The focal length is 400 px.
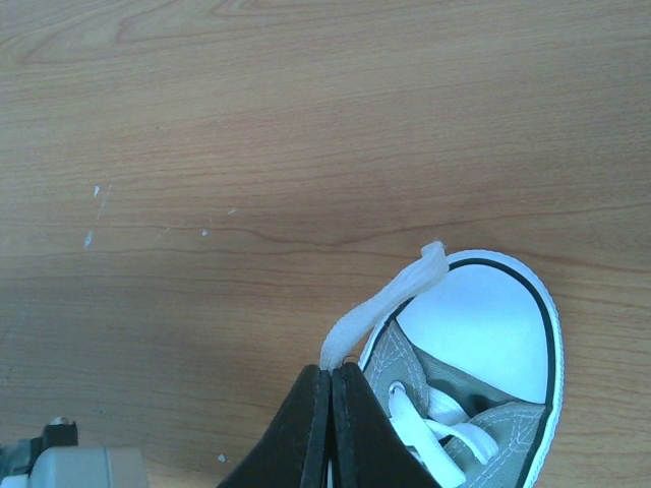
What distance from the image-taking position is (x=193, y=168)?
28.3cm

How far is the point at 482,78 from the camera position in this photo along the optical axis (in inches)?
9.31

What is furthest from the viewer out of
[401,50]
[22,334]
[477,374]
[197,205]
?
[22,334]

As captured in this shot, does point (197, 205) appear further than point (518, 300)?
Yes

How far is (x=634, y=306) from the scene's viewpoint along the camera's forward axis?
193mm

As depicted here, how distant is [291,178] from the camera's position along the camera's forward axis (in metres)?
0.260

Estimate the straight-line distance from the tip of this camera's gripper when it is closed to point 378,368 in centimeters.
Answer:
9.0

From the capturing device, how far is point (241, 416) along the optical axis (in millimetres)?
237

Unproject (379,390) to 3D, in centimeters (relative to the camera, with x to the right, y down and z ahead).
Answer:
(2.4, 6.5, 17.6)

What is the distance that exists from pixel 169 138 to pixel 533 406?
0.282 m

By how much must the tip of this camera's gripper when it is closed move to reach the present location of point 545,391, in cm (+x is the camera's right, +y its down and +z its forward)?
(10.1, 3.5, 8.8)

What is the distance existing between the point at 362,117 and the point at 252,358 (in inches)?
6.52

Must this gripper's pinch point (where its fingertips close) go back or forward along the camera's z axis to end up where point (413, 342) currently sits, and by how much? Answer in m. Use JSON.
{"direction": "forward", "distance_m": 0.082}

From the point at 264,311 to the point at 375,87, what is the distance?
158 mm

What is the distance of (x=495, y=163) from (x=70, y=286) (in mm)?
305

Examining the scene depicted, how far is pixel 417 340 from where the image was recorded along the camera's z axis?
178 millimetres

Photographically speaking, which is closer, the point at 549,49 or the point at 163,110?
the point at 549,49

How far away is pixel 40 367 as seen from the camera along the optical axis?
28.7 cm

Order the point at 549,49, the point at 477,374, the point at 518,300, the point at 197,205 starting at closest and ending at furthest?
1. the point at 477,374
2. the point at 518,300
3. the point at 549,49
4. the point at 197,205

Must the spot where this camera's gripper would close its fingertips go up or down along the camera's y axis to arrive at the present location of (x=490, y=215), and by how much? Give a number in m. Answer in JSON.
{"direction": "up", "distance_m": 0.050}

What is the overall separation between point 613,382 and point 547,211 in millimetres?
89

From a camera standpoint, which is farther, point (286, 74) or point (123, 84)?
point (123, 84)

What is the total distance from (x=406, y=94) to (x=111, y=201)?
22.7 cm

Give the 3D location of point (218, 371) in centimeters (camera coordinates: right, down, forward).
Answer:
(-6.7, 8.0, 24.7)

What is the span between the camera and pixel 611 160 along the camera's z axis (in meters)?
0.208

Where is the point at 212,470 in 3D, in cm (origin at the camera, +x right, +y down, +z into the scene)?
(-6.8, 13.6, 23.6)

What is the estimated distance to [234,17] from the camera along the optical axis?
300 mm
